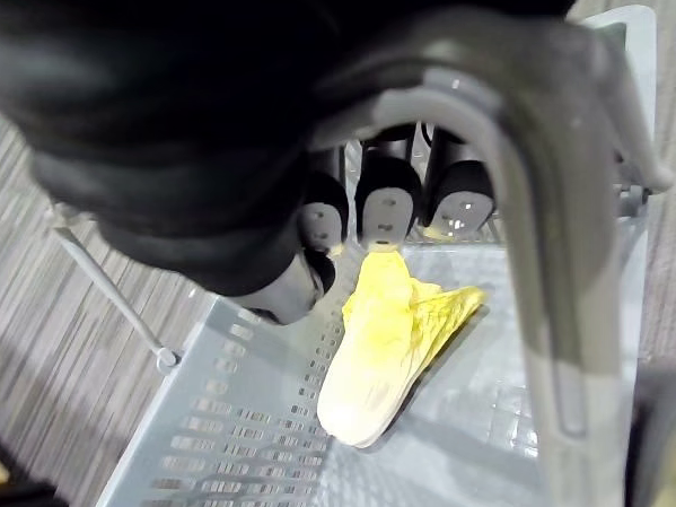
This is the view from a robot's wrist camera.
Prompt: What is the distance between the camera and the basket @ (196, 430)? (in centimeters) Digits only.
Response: 24.1

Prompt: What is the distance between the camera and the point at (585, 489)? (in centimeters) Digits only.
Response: 7.6

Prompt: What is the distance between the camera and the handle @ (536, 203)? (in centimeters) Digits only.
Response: 5.3

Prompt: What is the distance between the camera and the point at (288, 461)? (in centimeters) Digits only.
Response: 31.3

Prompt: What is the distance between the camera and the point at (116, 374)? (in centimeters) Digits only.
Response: 84.8

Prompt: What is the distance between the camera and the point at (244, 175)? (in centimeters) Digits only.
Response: 6.0

